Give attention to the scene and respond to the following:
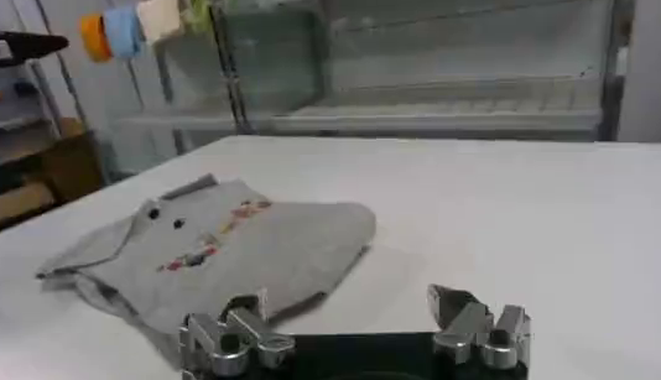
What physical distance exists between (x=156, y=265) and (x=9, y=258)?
24.9 centimetres

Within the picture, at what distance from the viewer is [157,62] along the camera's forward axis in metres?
2.100

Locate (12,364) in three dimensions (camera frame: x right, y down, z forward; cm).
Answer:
(-25.2, 13.8, 32.2)

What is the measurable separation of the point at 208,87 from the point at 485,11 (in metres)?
1.280

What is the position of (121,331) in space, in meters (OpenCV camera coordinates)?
(-0.175, 0.118, 0.340)

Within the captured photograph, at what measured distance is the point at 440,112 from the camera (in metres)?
1.098

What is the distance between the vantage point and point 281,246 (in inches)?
15.56

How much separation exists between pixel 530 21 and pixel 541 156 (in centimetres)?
83.8

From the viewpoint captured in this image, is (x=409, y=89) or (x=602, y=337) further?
(x=409, y=89)

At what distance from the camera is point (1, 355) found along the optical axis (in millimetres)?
334

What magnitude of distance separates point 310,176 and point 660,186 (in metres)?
0.419

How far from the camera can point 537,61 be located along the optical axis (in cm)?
120.3

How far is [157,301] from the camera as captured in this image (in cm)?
35.4

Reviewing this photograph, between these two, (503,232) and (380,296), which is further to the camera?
(503,232)

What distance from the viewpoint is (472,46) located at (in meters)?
1.287

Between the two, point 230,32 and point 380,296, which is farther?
point 230,32

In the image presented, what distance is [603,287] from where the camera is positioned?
28.6cm

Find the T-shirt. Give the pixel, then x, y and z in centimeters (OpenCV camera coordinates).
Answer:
[238,244], at (-9.2, 5.5, 41.0)
